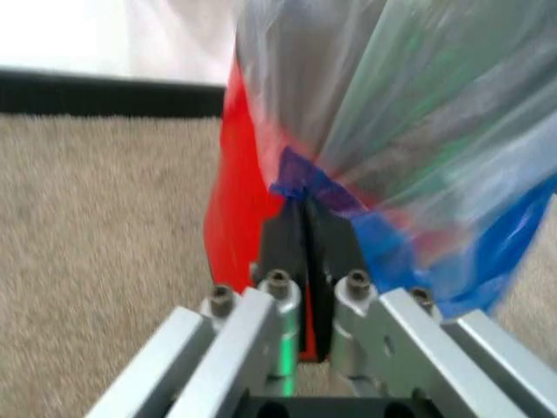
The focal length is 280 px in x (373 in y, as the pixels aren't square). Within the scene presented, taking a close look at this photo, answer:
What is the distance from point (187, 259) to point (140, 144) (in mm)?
171

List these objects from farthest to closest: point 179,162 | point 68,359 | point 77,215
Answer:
point 179,162 > point 77,215 > point 68,359

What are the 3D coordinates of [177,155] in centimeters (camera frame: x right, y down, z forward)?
(-16.0, -6.5, 45.3)

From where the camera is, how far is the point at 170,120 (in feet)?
1.59

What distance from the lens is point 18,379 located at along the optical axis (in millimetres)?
242

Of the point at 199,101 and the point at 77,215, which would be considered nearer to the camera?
the point at 77,215

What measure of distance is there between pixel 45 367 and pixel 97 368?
41mm

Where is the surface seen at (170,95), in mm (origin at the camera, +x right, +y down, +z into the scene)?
(-176, -141, 464)

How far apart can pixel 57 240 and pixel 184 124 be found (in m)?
0.24

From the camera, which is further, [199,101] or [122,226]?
[199,101]

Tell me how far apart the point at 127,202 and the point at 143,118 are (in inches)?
5.43

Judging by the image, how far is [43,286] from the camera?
0.28 meters

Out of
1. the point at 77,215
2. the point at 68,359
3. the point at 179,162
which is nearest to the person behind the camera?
the point at 68,359

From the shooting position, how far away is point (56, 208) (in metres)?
0.33

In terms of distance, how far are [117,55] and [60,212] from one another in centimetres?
18.2

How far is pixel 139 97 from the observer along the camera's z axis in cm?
44.1

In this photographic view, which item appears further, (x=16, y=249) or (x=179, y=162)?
(x=179, y=162)

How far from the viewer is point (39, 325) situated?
0.878 ft

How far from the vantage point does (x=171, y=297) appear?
329mm

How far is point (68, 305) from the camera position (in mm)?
285

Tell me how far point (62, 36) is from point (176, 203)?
210 millimetres

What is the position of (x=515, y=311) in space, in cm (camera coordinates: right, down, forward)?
(46.0, 14.7, 53.9)

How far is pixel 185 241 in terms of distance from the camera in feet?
1.23
